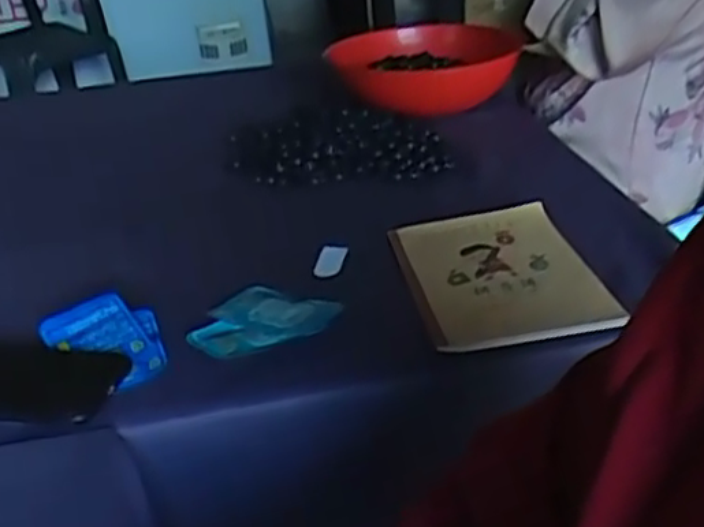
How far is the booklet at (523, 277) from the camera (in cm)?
68.9
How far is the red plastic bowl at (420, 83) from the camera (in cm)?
106.9
